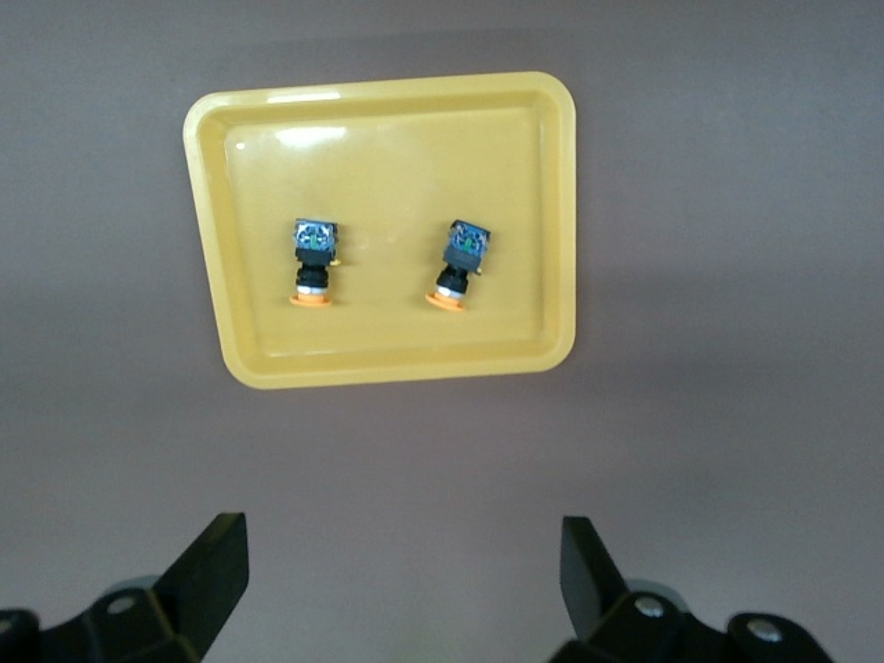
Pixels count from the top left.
Looking at the picture, what's the actual width of the yellow tray at [391, 159]? Report lengths in centimeters. 33.3 centimeters
What's the depth of the yellow tray at [391, 159] in this frame? Report lengths in centimeters. 48.7 centimeters
